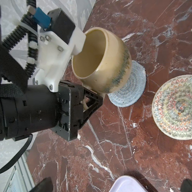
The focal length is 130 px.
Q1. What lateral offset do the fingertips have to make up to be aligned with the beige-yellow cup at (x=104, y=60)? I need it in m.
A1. The left-right offset of the beige-yellow cup at (x=104, y=60) with respect to the end effector is 0.012 m left.

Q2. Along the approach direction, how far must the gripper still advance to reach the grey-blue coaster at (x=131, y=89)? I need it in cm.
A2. Ignoring sideways offset, the grey-blue coaster at (x=131, y=89) is ahead of the fingertips along the tool axis by 22.0 cm.

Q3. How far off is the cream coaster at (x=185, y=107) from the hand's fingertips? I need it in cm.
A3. The cream coaster at (x=185, y=107) sits 18.3 cm from the gripper's fingertips.

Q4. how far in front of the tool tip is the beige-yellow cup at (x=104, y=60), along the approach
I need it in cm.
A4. Counting only the direction the gripper points, the beige-yellow cup at (x=104, y=60) is ahead of the jaw tips by 13.9 cm.

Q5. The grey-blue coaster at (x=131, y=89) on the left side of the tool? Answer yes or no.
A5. no

